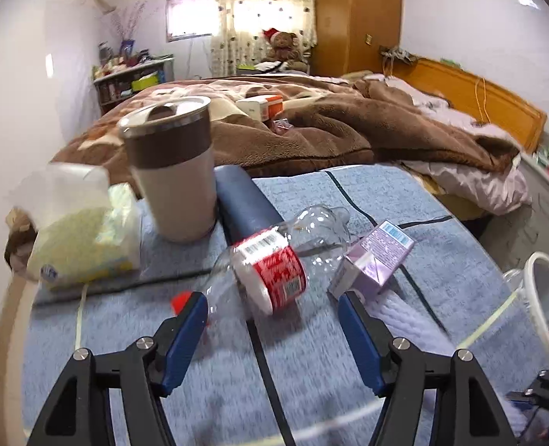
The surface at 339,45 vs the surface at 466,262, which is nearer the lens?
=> The surface at 466,262.
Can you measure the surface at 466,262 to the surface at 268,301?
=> Best guess: 25.1 centimeters.
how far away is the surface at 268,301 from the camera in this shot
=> 15.4 centimeters.
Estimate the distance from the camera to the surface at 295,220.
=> 19.7 centimeters, roughly.
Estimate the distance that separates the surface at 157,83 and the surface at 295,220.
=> Looks like 216.9 centimeters.
